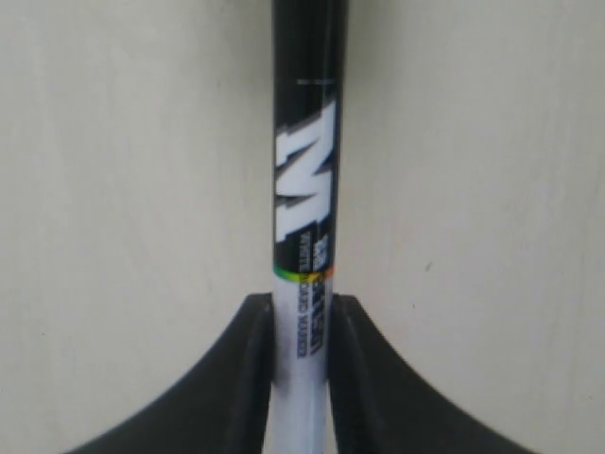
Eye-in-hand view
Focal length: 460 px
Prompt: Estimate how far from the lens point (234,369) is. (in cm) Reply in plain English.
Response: From where the picture was taken, point (234,369) is about 8.1 centimetres away.

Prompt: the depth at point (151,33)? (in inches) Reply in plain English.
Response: Point (151,33) lies at roughly 5.9 inches from the camera.

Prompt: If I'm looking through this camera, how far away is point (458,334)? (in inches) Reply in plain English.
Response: The range from the camera to point (458,334) is 7.1 inches.

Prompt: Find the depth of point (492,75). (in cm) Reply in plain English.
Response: The camera sees point (492,75) at a depth of 14.8 centimetres.

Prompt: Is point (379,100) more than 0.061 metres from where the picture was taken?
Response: yep

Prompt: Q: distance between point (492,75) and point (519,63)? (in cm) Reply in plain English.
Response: As the crow flies, point (492,75) to point (519,63) is 0.8 centimetres.

